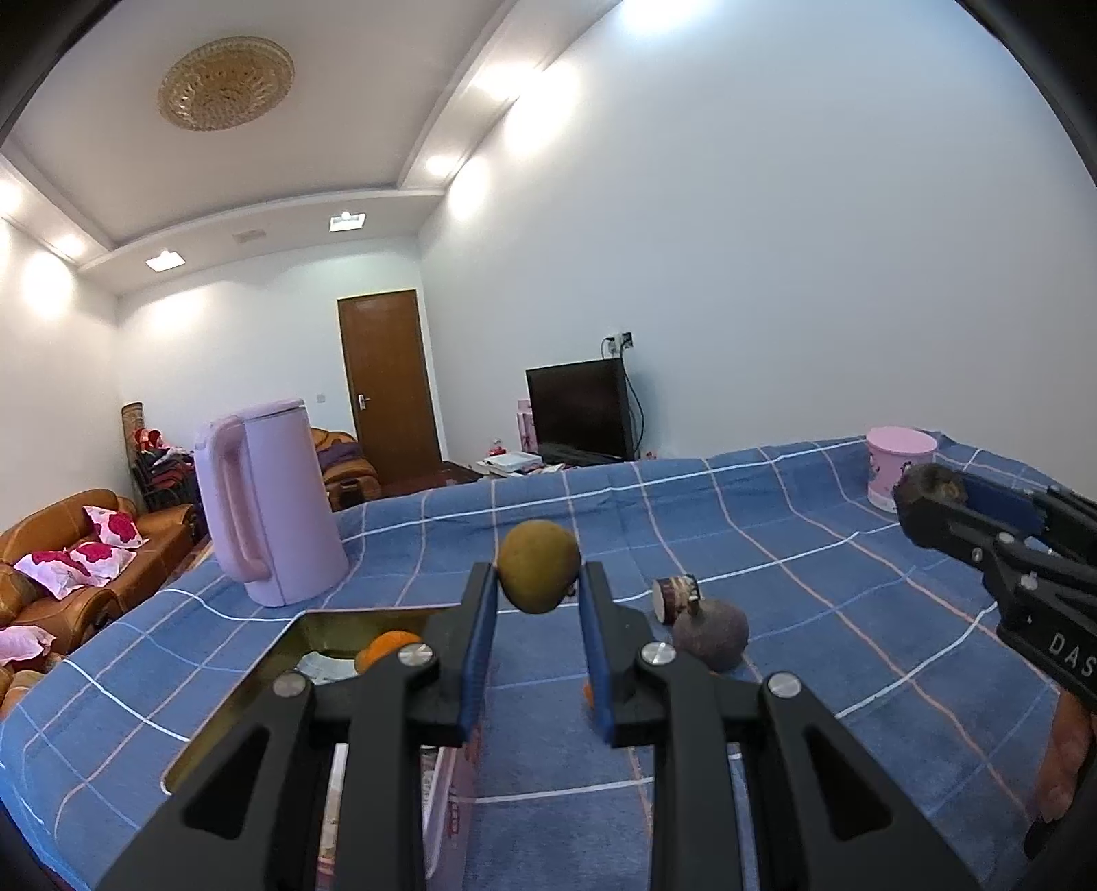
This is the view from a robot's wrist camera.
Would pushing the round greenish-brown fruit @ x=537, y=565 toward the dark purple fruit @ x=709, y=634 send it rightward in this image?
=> Yes.
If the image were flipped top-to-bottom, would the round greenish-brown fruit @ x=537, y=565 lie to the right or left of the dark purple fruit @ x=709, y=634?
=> Left.
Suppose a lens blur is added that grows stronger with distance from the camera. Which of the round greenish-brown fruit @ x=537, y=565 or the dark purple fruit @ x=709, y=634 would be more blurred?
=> The dark purple fruit.
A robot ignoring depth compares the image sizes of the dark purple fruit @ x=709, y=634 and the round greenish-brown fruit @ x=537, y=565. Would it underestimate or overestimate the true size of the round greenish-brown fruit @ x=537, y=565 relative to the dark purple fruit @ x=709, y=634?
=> Overestimate.
